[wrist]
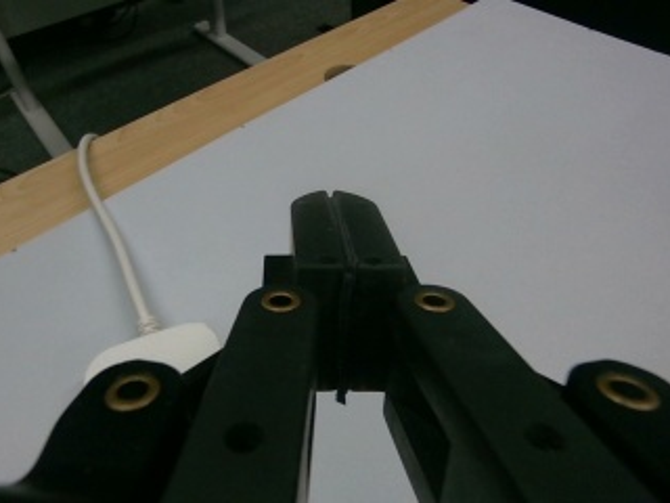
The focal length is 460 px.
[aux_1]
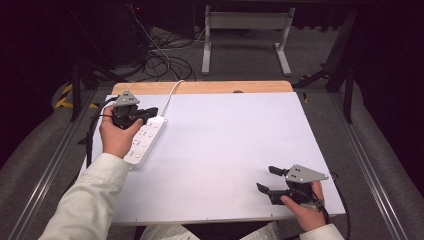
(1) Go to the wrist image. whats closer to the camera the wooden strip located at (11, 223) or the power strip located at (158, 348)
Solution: The power strip
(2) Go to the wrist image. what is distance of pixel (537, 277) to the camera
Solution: 0.306 m
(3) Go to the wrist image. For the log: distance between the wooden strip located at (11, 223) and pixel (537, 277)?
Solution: 0.379 m
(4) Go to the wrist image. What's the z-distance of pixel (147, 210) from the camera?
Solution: 0.320 m
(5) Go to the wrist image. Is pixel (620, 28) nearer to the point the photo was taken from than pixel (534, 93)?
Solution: No
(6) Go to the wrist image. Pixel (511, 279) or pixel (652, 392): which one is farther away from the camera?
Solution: Pixel (511, 279)
